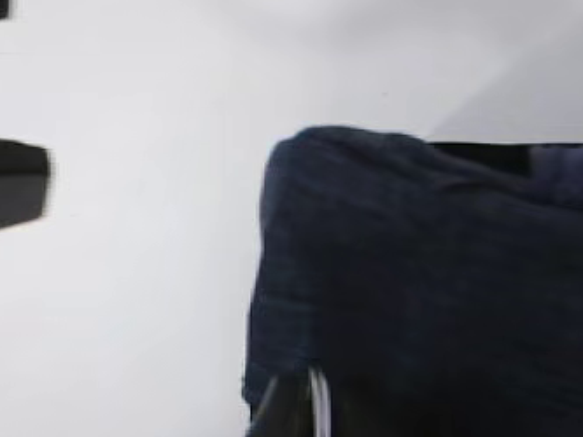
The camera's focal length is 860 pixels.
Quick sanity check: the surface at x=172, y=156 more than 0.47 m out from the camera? no
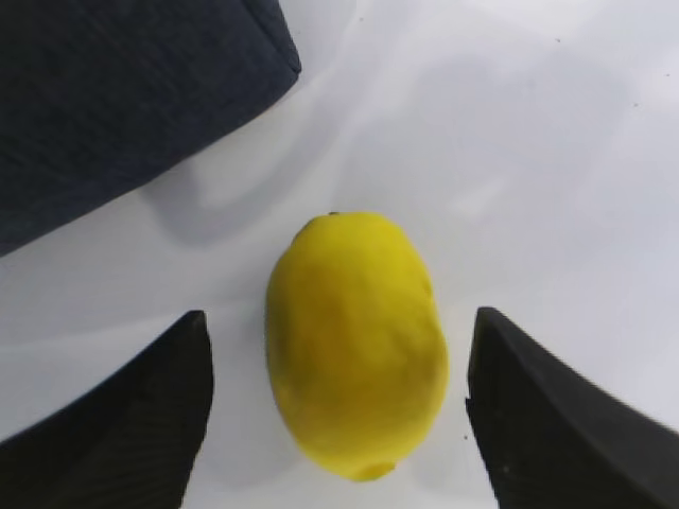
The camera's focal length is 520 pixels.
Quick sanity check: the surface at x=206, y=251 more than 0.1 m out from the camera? yes
